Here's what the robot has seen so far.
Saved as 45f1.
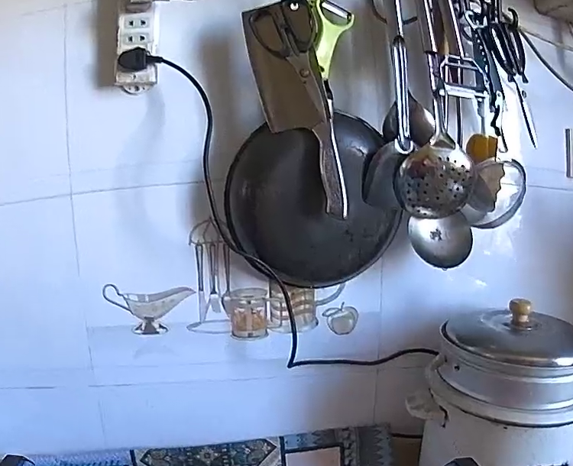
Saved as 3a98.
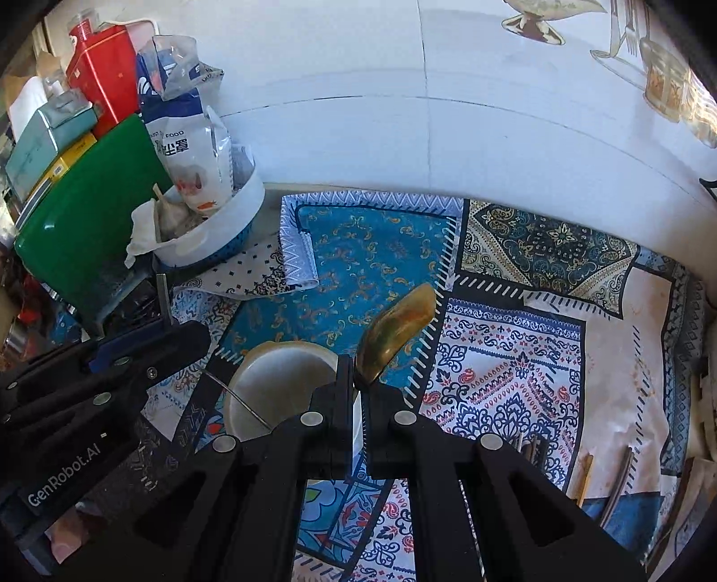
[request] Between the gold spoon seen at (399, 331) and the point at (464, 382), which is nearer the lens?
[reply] The gold spoon seen at (399, 331).
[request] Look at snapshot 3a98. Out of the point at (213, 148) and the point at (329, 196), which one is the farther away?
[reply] The point at (329, 196).
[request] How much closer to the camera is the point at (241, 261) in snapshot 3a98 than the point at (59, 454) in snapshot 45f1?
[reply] 29.7 cm.
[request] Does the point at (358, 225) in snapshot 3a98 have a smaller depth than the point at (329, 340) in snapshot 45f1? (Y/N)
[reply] Y.
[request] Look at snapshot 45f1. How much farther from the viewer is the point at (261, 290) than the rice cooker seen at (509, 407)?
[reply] 18.4 cm.
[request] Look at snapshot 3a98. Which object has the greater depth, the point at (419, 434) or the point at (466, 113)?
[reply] The point at (466, 113).
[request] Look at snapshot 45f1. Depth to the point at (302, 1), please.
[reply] 54.2 cm.
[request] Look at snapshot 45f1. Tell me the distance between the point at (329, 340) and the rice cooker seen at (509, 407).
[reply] 28.8 cm.
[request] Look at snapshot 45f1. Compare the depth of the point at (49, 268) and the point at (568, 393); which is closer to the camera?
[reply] The point at (568, 393).
